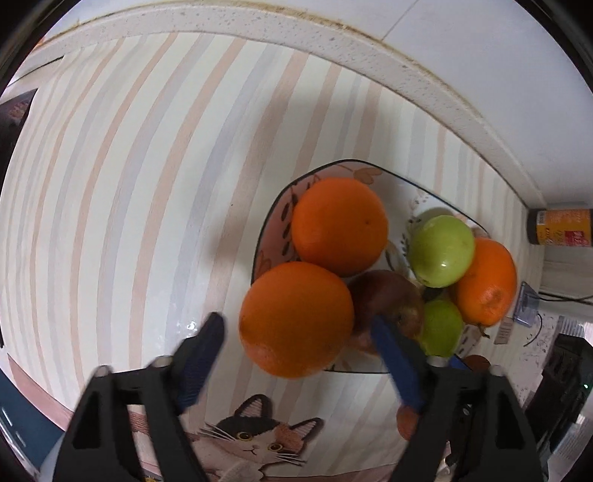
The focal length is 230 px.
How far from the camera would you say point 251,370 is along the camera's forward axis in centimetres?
16.8

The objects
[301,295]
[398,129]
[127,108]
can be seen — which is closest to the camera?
[301,295]

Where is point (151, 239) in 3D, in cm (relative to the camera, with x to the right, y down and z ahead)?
(-11.1, -0.3, 15.1)

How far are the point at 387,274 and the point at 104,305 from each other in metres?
0.227

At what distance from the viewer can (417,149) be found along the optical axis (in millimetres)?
198

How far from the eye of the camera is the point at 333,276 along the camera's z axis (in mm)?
116

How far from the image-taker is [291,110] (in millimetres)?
172

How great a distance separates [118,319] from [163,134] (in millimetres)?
158

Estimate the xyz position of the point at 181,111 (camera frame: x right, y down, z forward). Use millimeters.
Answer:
(-96, -109, 153)

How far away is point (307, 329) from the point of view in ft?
0.321

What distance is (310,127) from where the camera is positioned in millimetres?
175

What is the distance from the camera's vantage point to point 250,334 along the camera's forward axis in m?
0.102

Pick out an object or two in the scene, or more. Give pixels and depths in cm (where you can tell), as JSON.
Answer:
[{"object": "dark sauce bottle", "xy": [559, 231]}, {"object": "raised stone ledge", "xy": [258, 30]}, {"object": "orange", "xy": [296, 319], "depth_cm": 9.8}, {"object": "floral plate", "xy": [375, 177], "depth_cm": 16.2}]

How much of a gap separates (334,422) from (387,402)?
65 mm

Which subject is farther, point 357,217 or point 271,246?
point 271,246

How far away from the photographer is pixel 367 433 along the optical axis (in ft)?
0.637

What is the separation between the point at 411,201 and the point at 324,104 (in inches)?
4.45

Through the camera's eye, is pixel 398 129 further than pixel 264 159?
Yes
